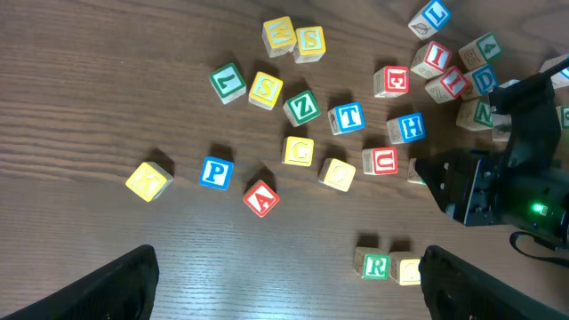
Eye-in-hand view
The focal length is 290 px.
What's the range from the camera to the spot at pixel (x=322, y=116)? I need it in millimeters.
The camera is 355 millimeters from the spot at pixel (x=322, y=116).
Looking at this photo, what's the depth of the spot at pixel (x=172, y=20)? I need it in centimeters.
That's 33.1 centimeters.
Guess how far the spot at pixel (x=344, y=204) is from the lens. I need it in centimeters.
It's 35.8 centimeters away.
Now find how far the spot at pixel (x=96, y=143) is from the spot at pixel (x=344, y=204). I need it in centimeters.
It's about 29.5 centimeters.
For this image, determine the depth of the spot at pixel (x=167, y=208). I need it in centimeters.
32.8 centimeters from the camera.
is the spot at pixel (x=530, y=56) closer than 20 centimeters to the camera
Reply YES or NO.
NO.
